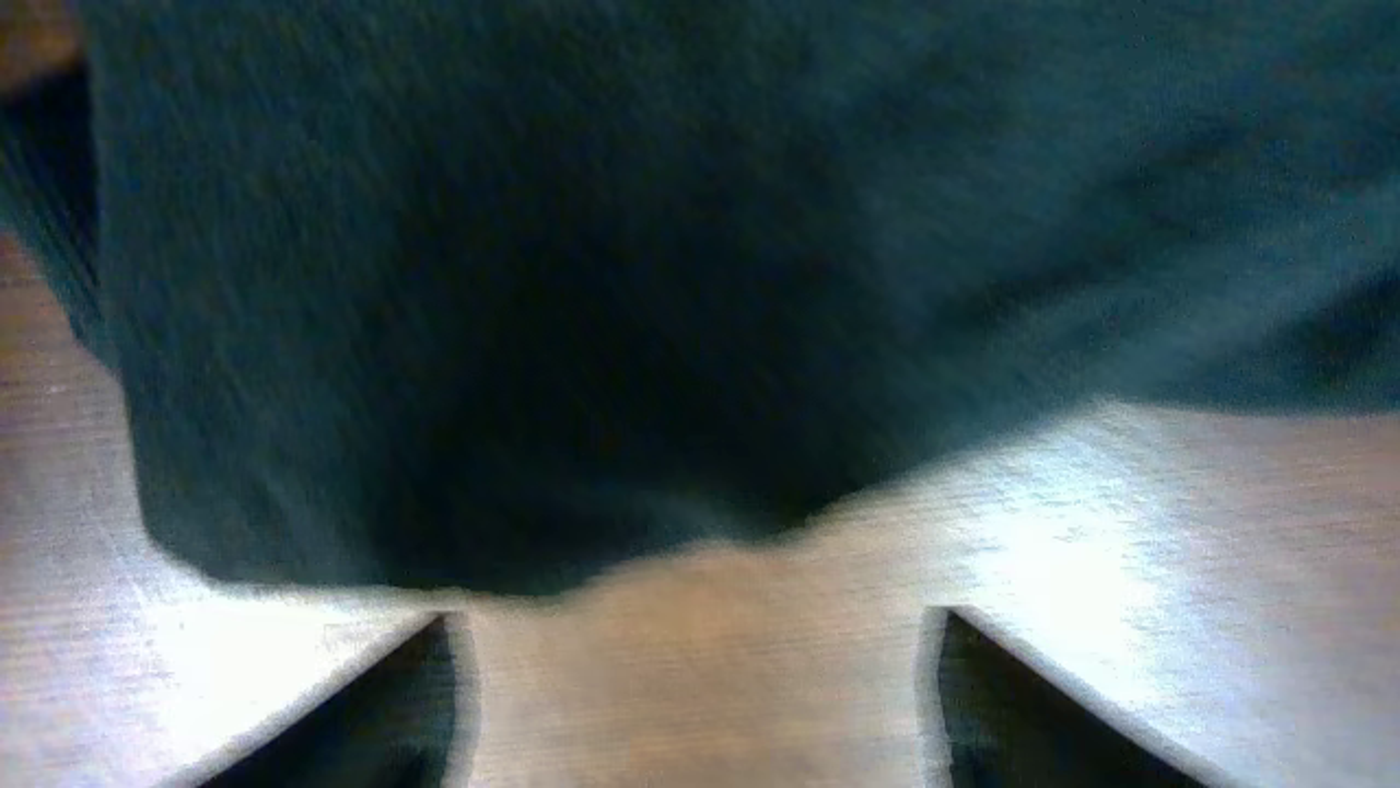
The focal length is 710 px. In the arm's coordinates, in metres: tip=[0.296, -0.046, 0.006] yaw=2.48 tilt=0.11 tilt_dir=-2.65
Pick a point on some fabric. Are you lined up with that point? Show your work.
Fabric: pixel (552, 281)
Going straight down, the gripper lands at: (691, 574)
Offset right in the picture ≈ -0.014 m
Offset up in the picture ≈ 0.051 m
Picture right, in the arm's axes = (cos(yaw), sin(yaw)) = (cos(2.48), sin(2.48)) = (-0.789, 0.614)
Picture up, in the arm's axes = (-sin(yaw), cos(yaw)) = (-0.614, -0.789)
Move = offset right × picture right + offset up × picture up = -0.014 × (-0.789, 0.614) + 0.051 × (-0.614, -0.789) = (-0.020, -0.049) m
Goal = tip + move = (0.296, -0.046) + (-0.020, -0.049) = (0.276, -0.095) m
Distance to move = √((-0.020)² + (-0.049)²) = 0.053 m
Lined up (within 0.02 m)? 0.053 ≥ 0.02, so no
